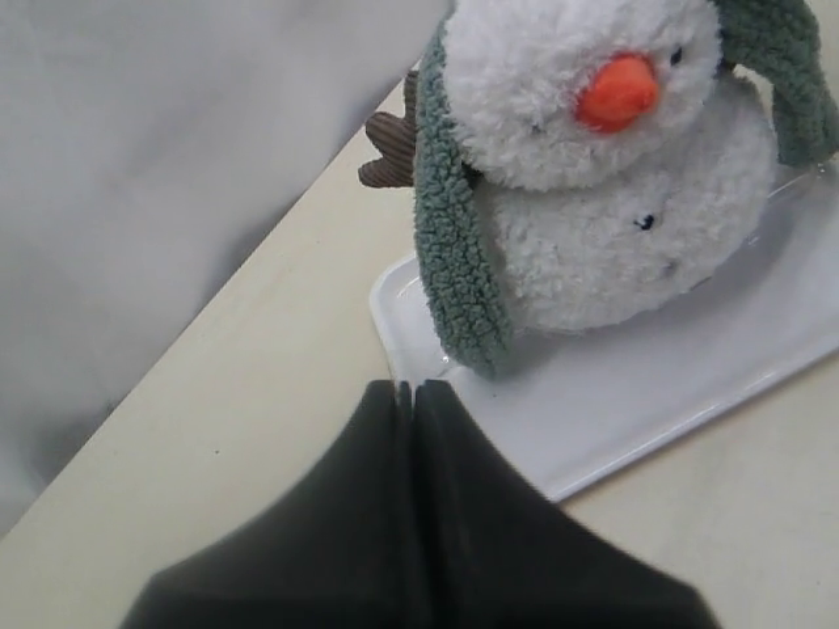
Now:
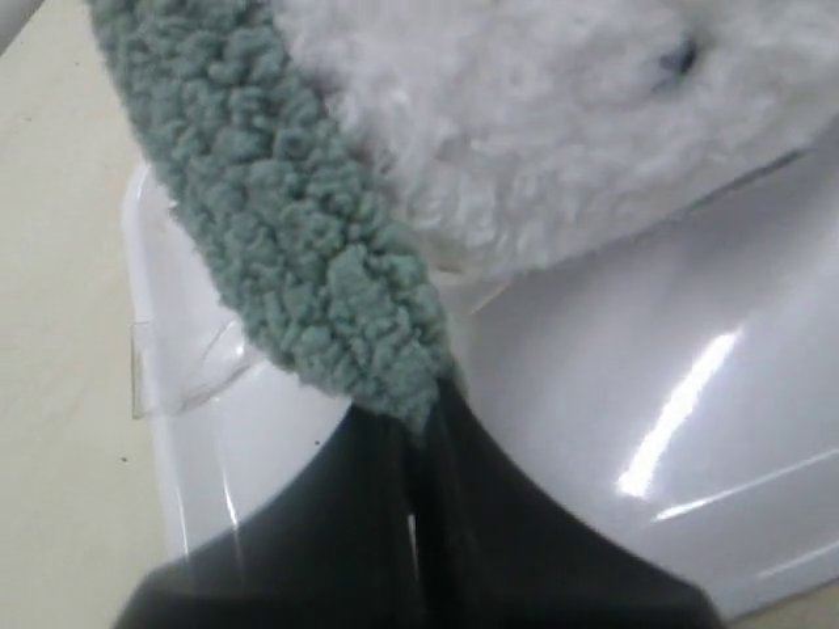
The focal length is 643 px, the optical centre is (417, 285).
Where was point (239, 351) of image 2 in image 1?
[445, 358]
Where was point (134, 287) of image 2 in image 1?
[377, 340]
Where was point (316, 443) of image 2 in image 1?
[494, 394]
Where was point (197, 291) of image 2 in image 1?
[416, 338]
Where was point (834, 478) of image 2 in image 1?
[733, 372]
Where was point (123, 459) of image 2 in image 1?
hidden
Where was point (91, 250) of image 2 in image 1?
[347, 326]
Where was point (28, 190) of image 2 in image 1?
[299, 302]
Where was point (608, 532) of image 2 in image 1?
[642, 406]
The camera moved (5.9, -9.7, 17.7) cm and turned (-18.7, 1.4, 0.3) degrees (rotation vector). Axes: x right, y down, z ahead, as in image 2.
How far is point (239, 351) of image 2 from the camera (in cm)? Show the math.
Match in image 1: (445, 358)
Lens distortion: small
With the camera's turn undone = (445, 358) rotated by (18.7, -1.4, -0.3) degrees = (429, 146)
Disparity in y = 146 - 351 = -205 px
Pixels from centre = 146 - 285 = -139 px
Depth = (focal length · move down - pixels from centre · move ahead) / disparity = (643 · (-9.7) - (-139) · 17.7) / (-205) = (-6237.1 - (-2460.3)) / (-205) = -3776.8 / (-205) = 18.4 cm
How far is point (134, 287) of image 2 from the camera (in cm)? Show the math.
Match in image 1: (377, 340)
Lens distortion: small
With the camera's turn undone = (377, 340) rotated by (18.7, -1.4, -0.3) degrees = (360, 127)
Disparity in x = 360 - 134 = 226 px
Pixels from centre = 360 - 417 = -57 px
Depth = (focal length · move right - pixels from centre · move ahead) / disparity = (643 · 5.9 - (-57) · 17.7) / 226 = (3793.7 - (-1008.9)) / 226 = 4802.6 / 226 = 21.3 cm
